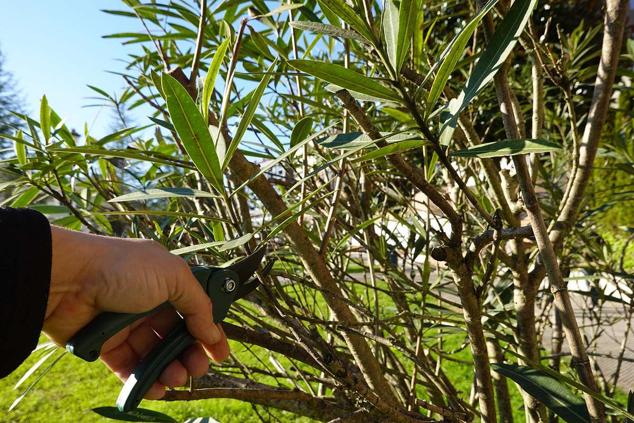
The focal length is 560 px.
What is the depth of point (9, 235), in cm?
49.4
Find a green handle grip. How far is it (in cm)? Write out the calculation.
Position in the image: (117, 323)
Edges: (68, 350), (215, 268)
Size in the image = sqrt((215 - 68)^2 + (350 - 268)^2) = 168 px
Physical size ≈ 16.8 cm
Depth = focal length * physical size / size in the image = 560 * 16.8 / 168 = 56.0 cm
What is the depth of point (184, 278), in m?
0.552
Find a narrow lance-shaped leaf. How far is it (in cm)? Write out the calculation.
Position in the image: (193, 130)
Edges: (165, 73), (222, 191)
Size in the image = sqrt((222 - 165)^2 + (191 - 73)^2) = 131 px
Physical size ≈ 10.6 cm
Depth = focal length * physical size / size in the image = 560 * 10.6 / 131 = 45.3 cm
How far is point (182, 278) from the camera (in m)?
0.550
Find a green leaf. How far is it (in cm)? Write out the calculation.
Position in the image: (117, 155)
Edges: (47, 148), (194, 167)
Size in the image = sqrt((194 - 47)^2 + (167 - 148)^2) = 148 px
Physical size ≈ 13.0 cm
Depth = focal length * physical size / size in the image = 560 * 13.0 / 148 = 49.2 cm
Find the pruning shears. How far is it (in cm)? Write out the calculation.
Position in the image: (178, 336)
Edges: (86, 361), (273, 260)
Size in the image = sqrt((273 - 86)^2 + (361 - 260)^2) = 213 px
Physical size ≈ 21.7 cm
Depth = focal length * physical size / size in the image = 560 * 21.7 / 213 = 57.1 cm
